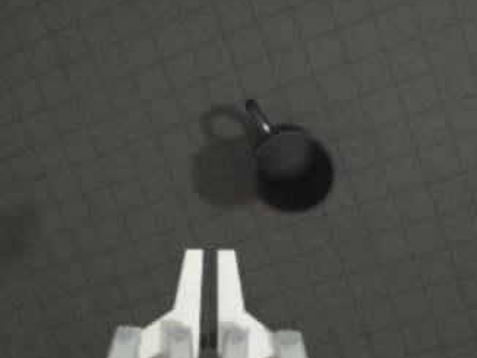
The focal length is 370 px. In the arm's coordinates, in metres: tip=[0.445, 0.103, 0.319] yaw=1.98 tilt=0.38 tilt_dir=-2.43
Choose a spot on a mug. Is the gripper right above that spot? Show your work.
Mug: pixel (290, 167)
Where the gripper would land: (241, 154)
Offset right in the image ≈ 0.051 m
Offset up in the image ≈ -0.011 m
Image right, in the arm's axes = (cos(yaw), sin(yaw)) = (cos(1.98), sin(1.98)) = (-0.398, 0.917)
Image up, in the arm's axes = (-sin(yaw), cos(yaw)) = (-0.917, -0.398)
Move = offset right × image right + offset up × image up = 0.051 × (-0.398, 0.917) + (-0.011) × (-0.917, -0.398) = (-0.010, 0.051) m
Target = tip + move = (0.445, 0.103) + (-0.010, 0.051) = (0.435, 0.154) m
Distance to move = √((-0.010)² + 0.051²) = 0.052 m
Lined up (within 0.02 m)? 0.052 ≥ 0.02, so no
